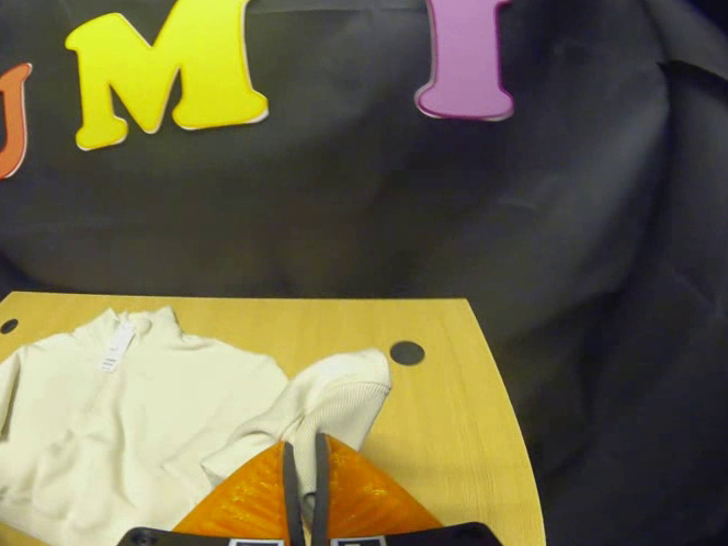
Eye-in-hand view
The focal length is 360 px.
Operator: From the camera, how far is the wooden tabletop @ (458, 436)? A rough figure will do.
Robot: 39 cm
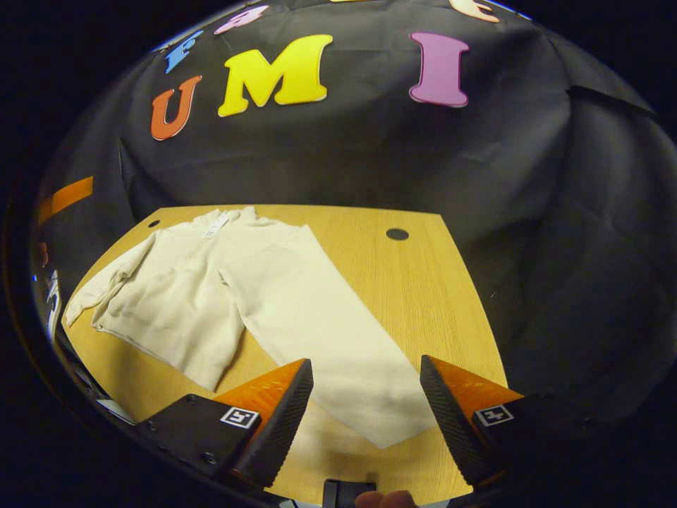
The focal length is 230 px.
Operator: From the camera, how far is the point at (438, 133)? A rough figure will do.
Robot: 48 cm
